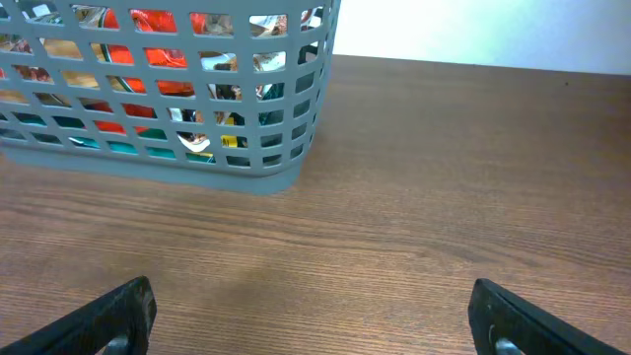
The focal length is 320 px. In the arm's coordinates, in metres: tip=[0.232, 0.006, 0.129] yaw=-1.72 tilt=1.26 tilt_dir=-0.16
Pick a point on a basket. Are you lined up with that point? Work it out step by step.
Basket: at (238, 149)
Going straight down, the gripper lands: below the picture
Offset right in the picture: about -0.059 m
Offset up in the picture: about 0.162 m
Picture right, in the arm's axes = (cos(yaw), sin(yaw)) = (cos(-1.72), sin(-1.72)) = (-0.149, -0.989)
Picture up, in the arm's axes = (-sin(yaw), cos(yaw)) = (0.989, -0.149)
Move = offset right * picture right + offset up * picture up = -0.059 * (-0.149, -0.989) + 0.162 * (0.989, -0.149) = (0.169, 0.034) m
Goal = tip + move = (0.232, 0.006) + (0.169, 0.034) = (0.401, 0.040) m
Length of the move = sqrt(0.169^2 + 0.034^2) = 0.172 m
Lined up (within 0.02 m)? 0.172 >= 0.02, so no
